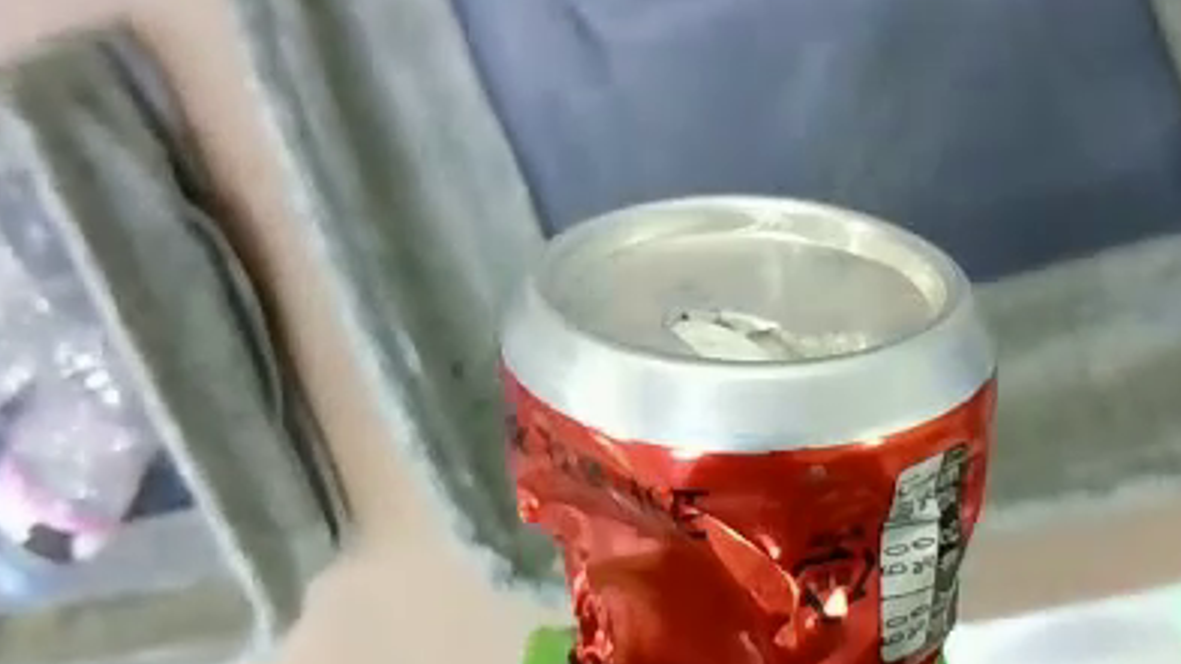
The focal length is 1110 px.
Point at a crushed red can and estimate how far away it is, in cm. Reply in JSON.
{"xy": [752, 380], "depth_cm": 10.2}
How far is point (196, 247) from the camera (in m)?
0.344
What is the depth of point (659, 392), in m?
0.104
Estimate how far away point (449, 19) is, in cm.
31.7
